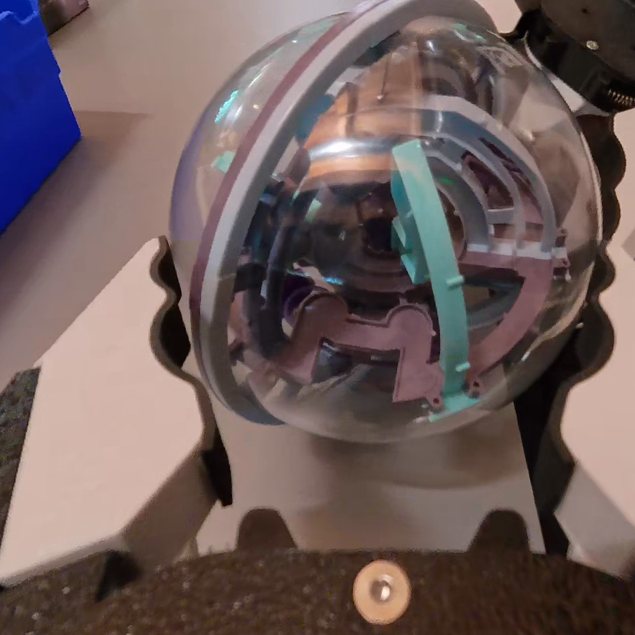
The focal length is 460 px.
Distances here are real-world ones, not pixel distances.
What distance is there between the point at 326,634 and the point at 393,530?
162mm

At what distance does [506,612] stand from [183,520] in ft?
0.150

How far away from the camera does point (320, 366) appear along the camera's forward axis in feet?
0.406

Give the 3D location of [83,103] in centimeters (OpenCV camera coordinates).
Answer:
(-20.5, -19.7, 43.7)

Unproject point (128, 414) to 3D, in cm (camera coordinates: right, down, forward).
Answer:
(-2.9, 1.5, 8.2)

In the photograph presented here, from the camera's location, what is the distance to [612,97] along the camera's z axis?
18.5 centimetres

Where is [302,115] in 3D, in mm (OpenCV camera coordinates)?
(-3, -48, 106)

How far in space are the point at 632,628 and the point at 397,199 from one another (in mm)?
88

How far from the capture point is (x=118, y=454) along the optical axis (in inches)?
2.98

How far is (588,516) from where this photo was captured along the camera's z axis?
0.064 meters

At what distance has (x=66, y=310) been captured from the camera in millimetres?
289

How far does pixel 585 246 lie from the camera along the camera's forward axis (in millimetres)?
121

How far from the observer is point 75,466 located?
2.96 inches

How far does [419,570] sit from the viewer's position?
0.176 ft

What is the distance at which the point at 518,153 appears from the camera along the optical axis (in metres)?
0.111
